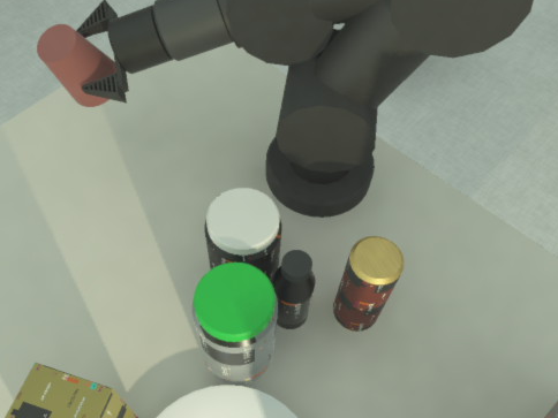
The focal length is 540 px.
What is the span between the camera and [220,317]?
464mm

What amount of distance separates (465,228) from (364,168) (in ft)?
0.49

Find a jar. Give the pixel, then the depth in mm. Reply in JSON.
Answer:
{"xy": [235, 321], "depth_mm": 462}

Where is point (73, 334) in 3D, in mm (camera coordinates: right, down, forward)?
(-233, 143, 602)

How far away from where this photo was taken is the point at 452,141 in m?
1.64

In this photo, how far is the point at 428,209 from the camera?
0.72 metres

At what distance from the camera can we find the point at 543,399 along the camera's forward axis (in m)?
0.58

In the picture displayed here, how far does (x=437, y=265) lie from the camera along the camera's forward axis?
2.199 feet

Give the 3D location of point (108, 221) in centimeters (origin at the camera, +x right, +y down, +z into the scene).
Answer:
(-21.7, 1.7, 68.5)

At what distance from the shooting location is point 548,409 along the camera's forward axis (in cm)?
58.0

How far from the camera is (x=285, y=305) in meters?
0.56

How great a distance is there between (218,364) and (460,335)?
286 mm

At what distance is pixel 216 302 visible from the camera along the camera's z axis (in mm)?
472
